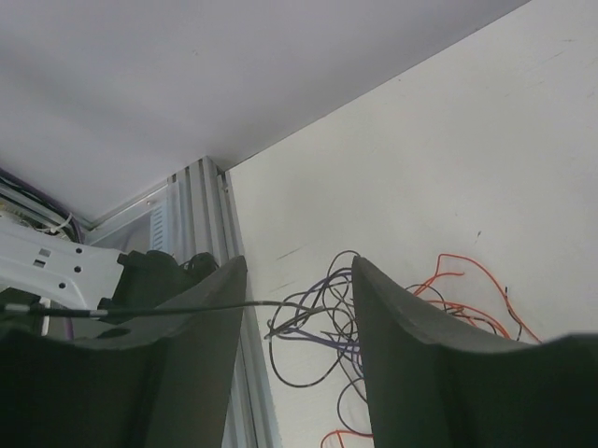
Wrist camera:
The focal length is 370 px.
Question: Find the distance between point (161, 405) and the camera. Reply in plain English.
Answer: Point (161, 405) sits 6.1 cm from the camera.

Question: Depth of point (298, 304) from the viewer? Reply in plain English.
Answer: Measured from the camera, point (298, 304) is 42.3 cm away.

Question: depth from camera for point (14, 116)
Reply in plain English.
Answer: From where the picture was taken, point (14, 116) is about 51.8 cm away.

